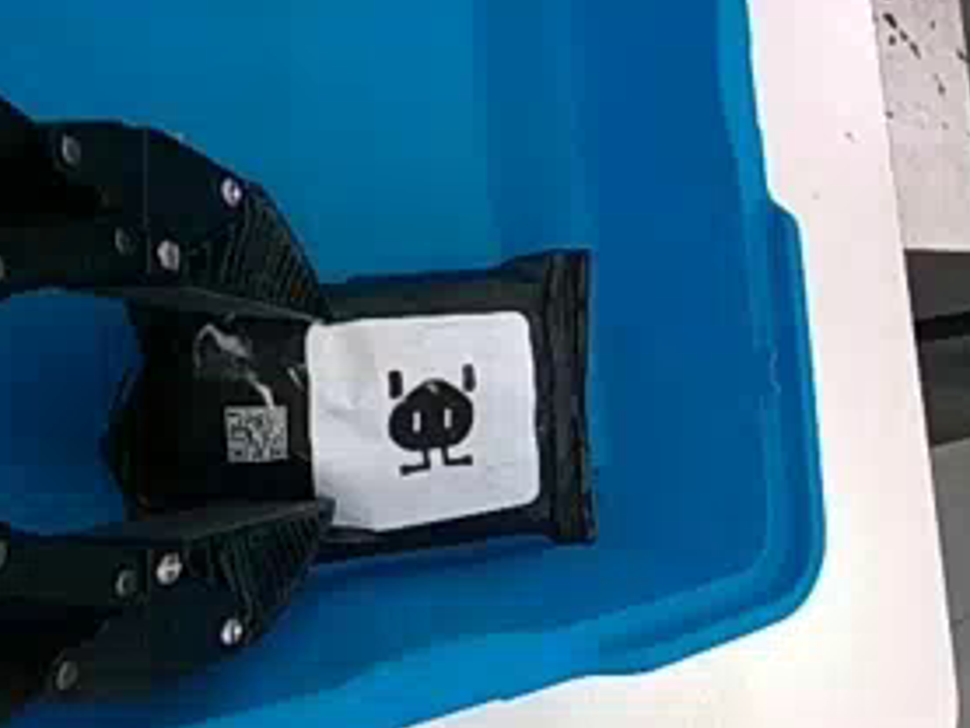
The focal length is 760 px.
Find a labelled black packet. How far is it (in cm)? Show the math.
Location: (404, 414)
Endpoints: (108, 433), (583, 395)
Size in the image = sqrt((583 - 108)^2 + (433 - 395)^2) = 477 px
Real size ≈ 12.7 cm
Distance = focal length * real size / size in the image = 760 * 12.7 / 477 = 20.2 cm
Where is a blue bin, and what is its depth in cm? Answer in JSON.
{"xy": [467, 127], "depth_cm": 25.6}
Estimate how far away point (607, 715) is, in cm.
26.8
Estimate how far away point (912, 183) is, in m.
1.762
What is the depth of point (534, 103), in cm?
26.7
